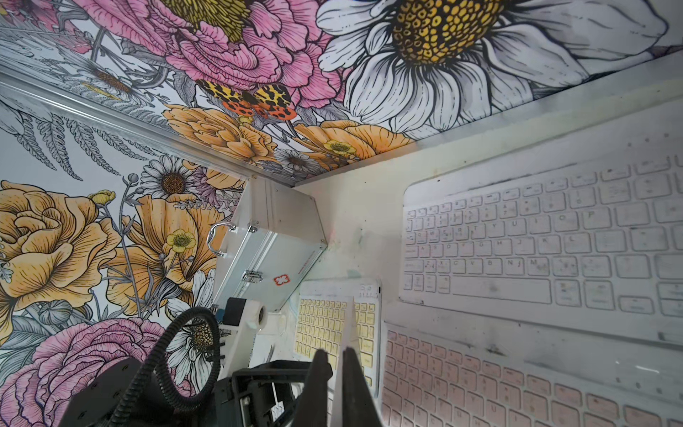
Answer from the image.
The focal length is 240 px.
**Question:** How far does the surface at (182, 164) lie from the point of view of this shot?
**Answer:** Around 629 mm.

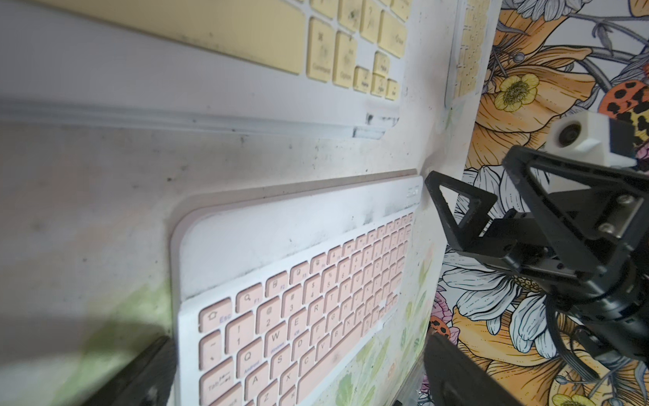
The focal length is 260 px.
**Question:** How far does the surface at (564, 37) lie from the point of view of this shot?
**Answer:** Around 453 mm.

